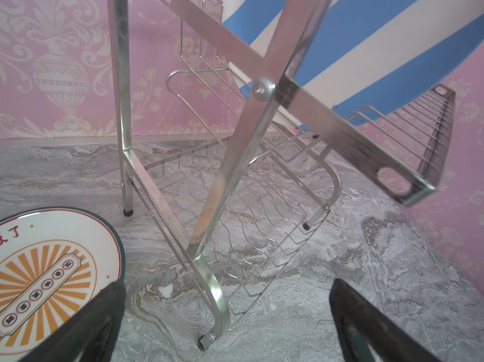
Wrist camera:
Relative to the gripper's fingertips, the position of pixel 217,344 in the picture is lower.
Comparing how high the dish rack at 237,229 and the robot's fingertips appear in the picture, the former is higher.
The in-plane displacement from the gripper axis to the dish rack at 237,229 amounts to 2.0 centimetres right and 20.5 centimetres down.
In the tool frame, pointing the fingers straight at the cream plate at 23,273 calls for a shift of 26.6 centimetres left and 14.8 centimetres down.
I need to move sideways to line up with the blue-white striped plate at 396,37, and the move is 11.2 centimetres right.
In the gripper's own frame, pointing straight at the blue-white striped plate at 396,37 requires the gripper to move up.
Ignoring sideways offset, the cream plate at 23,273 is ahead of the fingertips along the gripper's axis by 12.6 centimetres.
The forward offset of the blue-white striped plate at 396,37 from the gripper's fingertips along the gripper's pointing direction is 10.0 centimetres.
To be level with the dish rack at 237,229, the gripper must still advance 26.9 centimetres.
